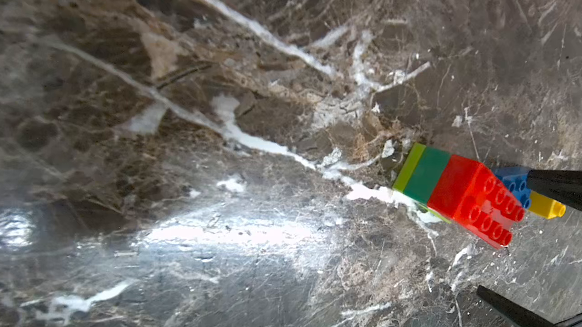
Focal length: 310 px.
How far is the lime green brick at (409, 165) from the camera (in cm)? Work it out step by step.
Physical size: about 3.1 cm
Endpoints: (397, 190), (420, 144)
Size in pixels = sqrt((420 - 397)^2 + (190 - 144)^2) = 51 px
Distance = focal length * physical size / size in pixels = 310 * 3.1 / 51 = 18.8 cm
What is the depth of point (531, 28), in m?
0.229
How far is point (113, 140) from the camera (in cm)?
11.2
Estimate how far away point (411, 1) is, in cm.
16.5
